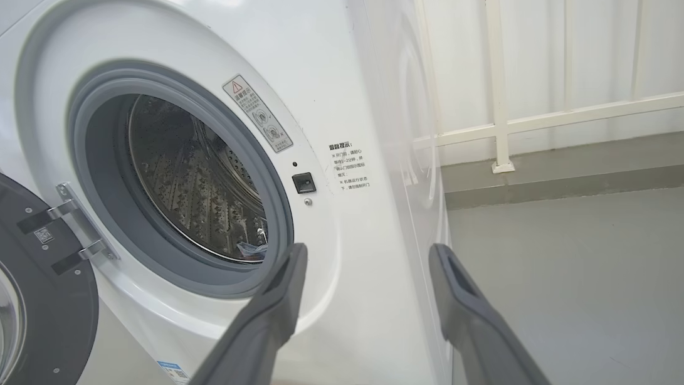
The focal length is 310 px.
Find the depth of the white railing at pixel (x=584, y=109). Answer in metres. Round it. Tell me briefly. The depth is 0.84 m.
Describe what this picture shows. A gripper with two dark jaws is in front of a white front-loading washing machine with its round door open, next to a white railing and a grey floor.
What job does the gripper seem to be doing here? Probably loading or unloading a washing machine
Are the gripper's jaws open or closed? Open
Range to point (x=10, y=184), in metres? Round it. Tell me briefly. Roughly 0.42 m from the viewpoint.
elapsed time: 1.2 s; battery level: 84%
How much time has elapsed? 1.2 s
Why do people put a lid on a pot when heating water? A lid keeps the heat in, so the water boils faster.
